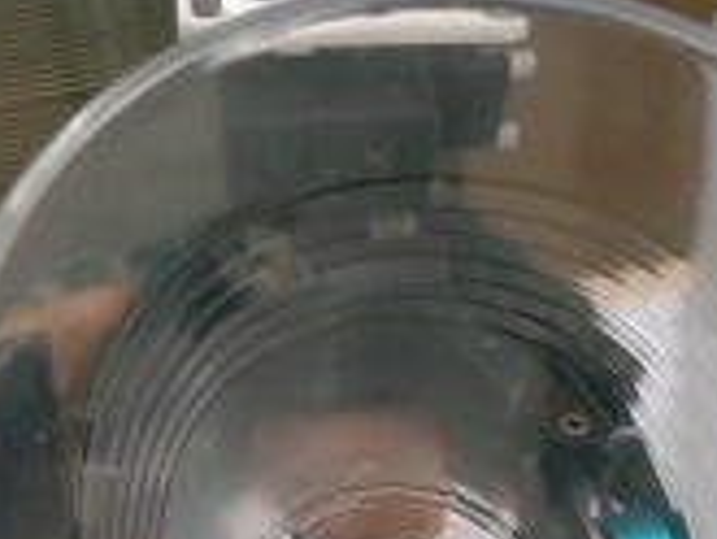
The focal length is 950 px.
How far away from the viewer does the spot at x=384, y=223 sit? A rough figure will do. 10 cm
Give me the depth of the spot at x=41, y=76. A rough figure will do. 204 cm
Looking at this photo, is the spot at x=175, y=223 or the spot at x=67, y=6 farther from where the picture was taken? The spot at x=67, y=6
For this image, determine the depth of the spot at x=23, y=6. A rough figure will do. 199 cm
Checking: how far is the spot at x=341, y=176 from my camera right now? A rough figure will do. 11 cm
